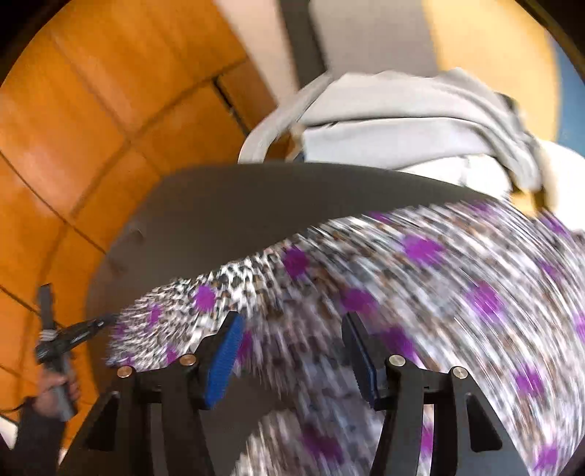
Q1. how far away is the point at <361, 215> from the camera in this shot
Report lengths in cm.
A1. I'd estimate 24.0 cm.

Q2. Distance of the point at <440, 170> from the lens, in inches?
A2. Roughly 14.1 in from the viewpoint.

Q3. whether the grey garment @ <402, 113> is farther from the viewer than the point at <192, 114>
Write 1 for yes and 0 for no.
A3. 0

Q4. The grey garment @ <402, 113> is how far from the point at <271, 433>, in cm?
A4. About 58.3 cm, straight-line.

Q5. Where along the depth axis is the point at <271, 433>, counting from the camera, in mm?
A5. Maybe 151 mm.

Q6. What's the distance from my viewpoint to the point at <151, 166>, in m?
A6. Looks like 0.685 m.

